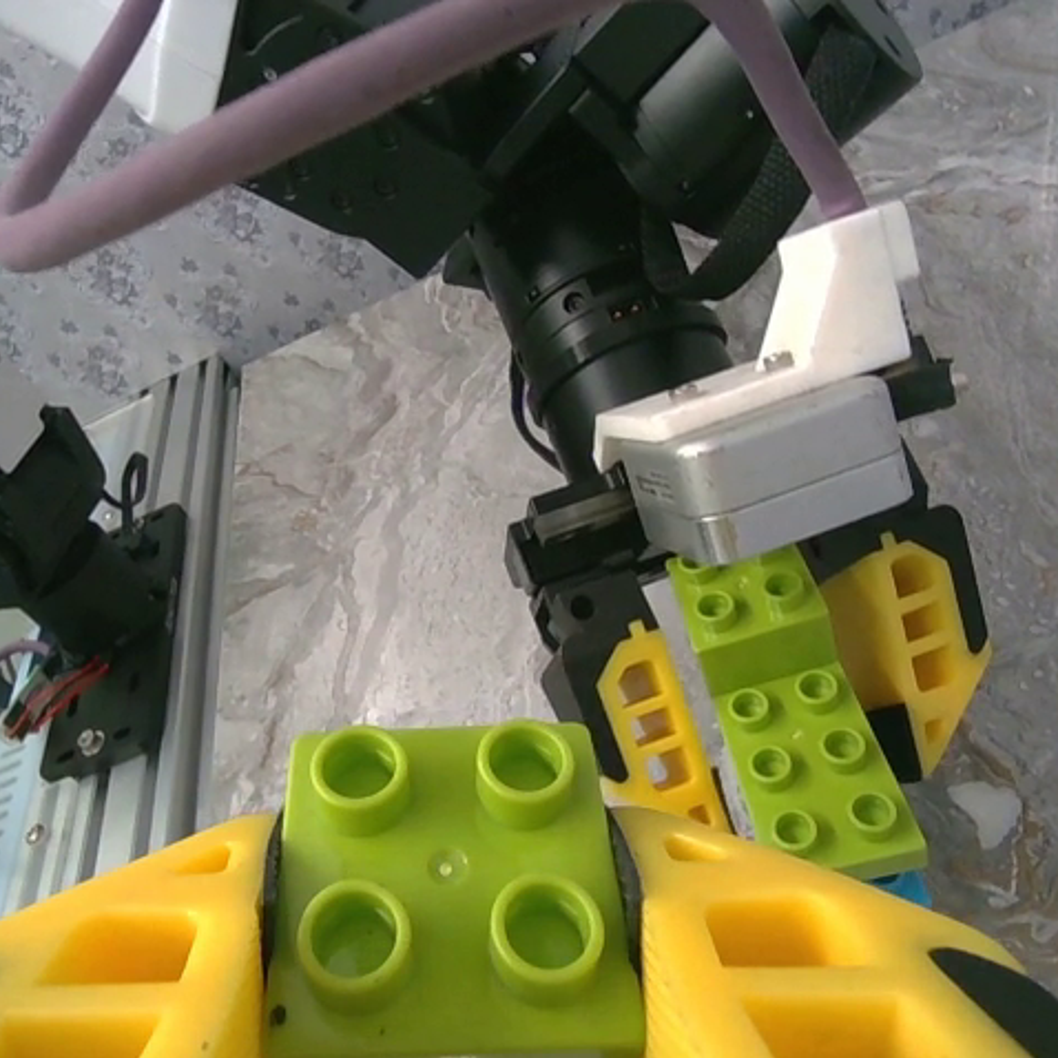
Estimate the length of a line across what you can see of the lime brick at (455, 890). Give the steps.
Actual size ≈ 3.1 cm
Opposite edges: (278, 892), (617, 890)
Size in the image = sqrt((617 - 278)^2 + (892 - 890)^2) = 339 px
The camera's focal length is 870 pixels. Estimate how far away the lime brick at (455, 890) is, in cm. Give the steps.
Distance = focal length * actual size / size in the image = 870 * 3.1 / 339 = 8.0 cm
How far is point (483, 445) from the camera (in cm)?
50.5
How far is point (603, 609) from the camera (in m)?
0.210
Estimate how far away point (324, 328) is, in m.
0.700
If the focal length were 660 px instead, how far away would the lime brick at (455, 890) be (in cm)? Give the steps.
Distance = focal length * actual size / size in the image = 660 * 3.1 / 339 = 6.0 cm
